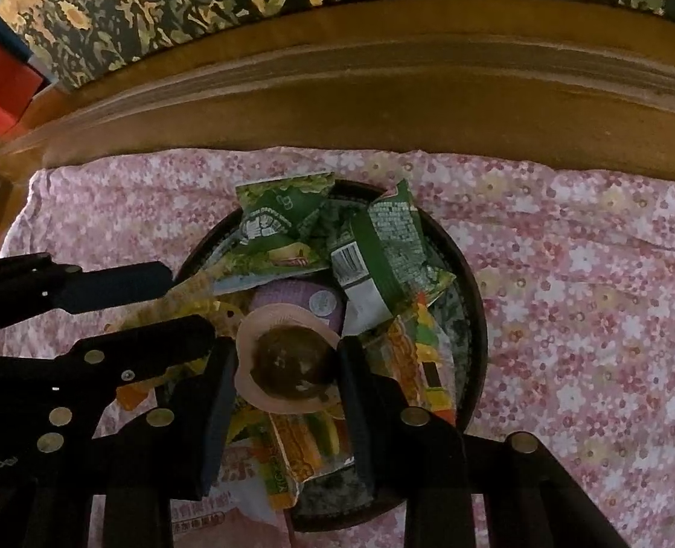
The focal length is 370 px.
[request] By how much does the camera's distance to pixel (399, 176) exceed its distance to pixel (390, 249)? Give it in cm.
[reply] Around 3.1 cm.
[request] By how much does the camera's distance to pixel (250, 271) exceed its distance to pixel (410, 279)? Give it in cm.
[reply] Around 2.4 cm.
[request] Could you estimate how far pixel (427, 110) is from the camera? Give it in cm.
[reply] Around 14.8 cm.
[request] At what distance from the camera does pixel (590, 157) appear? Give it in cm.
[reply] Around 13.3 cm.
[request] Guess how far pixel (337, 545) is from the lens. Give it in cm.
[reply] Around 13.9 cm.
